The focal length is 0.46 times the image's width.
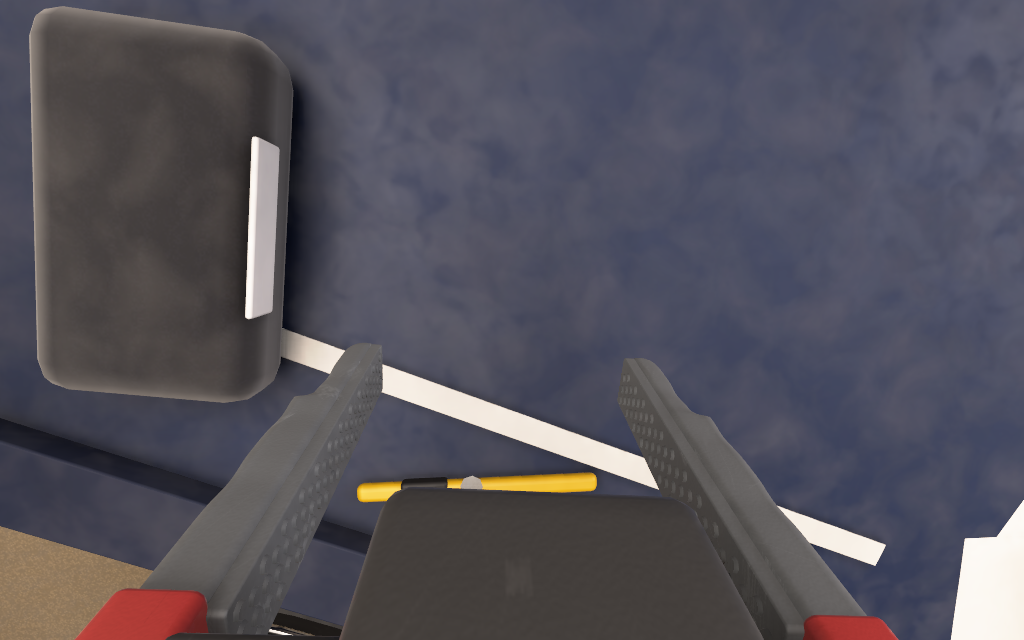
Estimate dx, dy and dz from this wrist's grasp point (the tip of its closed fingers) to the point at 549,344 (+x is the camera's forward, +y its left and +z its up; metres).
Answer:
(0.193, -0.031, 0.000)

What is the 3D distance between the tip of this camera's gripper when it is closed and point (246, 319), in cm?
19.9

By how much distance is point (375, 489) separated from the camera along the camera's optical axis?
1.179 feet

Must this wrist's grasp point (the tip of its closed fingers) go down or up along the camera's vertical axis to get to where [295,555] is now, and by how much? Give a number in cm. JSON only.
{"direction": "down", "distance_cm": 2.7}

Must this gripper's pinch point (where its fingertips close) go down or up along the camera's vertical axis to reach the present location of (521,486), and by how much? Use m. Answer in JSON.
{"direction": "down", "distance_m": 0.106}

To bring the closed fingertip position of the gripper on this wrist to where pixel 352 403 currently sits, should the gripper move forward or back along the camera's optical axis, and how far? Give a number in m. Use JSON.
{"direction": "back", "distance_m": 0.038}

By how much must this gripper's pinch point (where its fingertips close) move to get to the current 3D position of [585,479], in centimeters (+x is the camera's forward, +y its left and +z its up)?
(20.1, -5.8, -10.2)

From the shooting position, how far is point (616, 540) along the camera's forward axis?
4.3 centimetres

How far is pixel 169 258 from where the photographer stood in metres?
0.28

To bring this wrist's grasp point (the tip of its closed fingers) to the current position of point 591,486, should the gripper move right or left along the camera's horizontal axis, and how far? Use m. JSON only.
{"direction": "right", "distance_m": 0.063}

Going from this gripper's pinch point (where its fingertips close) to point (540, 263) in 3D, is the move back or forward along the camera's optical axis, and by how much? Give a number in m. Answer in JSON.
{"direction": "forward", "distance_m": 0.184}

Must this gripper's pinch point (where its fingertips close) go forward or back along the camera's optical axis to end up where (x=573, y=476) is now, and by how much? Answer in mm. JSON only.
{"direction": "forward", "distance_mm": 202}

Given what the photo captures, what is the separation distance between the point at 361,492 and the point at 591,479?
0.560 feet

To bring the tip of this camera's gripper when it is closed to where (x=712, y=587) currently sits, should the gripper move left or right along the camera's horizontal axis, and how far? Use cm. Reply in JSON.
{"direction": "right", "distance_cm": 1.9}

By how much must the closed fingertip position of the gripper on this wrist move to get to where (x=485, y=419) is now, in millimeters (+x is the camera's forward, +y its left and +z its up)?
(195, 17, -55)

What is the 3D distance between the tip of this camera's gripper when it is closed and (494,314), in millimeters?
189

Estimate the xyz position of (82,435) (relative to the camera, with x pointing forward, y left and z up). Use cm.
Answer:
(34.9, 30.6, -8.2)

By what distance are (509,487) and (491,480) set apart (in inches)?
0.57

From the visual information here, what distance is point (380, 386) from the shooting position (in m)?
0.16
